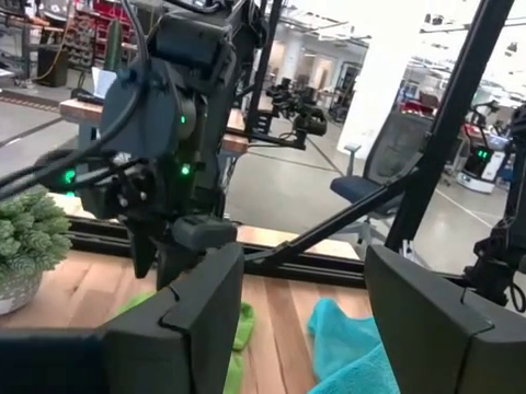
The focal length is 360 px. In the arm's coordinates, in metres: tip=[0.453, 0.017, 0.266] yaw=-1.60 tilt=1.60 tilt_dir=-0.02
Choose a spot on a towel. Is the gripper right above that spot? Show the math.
Towel: at (350, 362)
Spot straight below the gripper: below the image
Gap right in the image ≈ 0.137 m
Gap up in the image ≈ 0.253 m
Image right, in the arm's axes = (cos(yaw), sin(yaw)) = (cos(-1.60), sin(-1.60)) = (-0.029, -1.000)
Image up, in the arm's axes = (-sin(yaw), cos(yaw)) = (1.000, -0.029)
Move = gap right × image right + gap up × image up = 0.137 × (-0.029, -1.000) + 0.253 × (1.000, -0.029) = (0.249, -0.144) m
New position = tip + move = (0.453, 0.017) + (0.249, -0.144) = (0.702, -0.127) m
Distance to move = √(0.249² + (-0.144)²) = 0.288 m
Lined up (within 0.02 m)? 0.288 ≥ 0.02, so no
